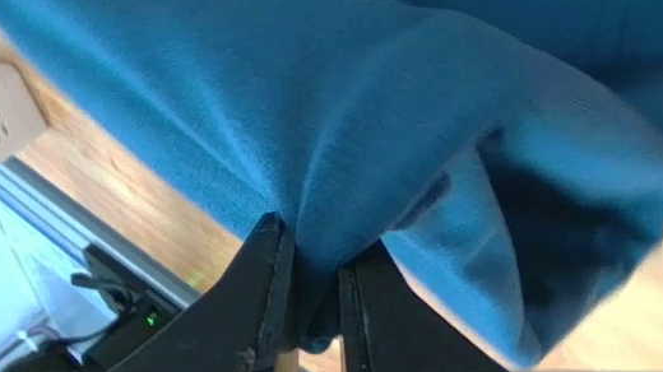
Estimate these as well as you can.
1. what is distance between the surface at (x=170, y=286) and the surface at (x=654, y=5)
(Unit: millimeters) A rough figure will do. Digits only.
470
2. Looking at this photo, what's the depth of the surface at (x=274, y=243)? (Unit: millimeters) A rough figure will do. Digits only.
121
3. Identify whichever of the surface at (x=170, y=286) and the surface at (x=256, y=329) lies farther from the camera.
surface at (x=170, y=286)
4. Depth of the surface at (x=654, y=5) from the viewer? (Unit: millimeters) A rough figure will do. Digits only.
199
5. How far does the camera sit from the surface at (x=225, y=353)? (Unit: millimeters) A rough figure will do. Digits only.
83
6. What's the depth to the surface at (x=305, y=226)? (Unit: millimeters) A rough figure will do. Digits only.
127
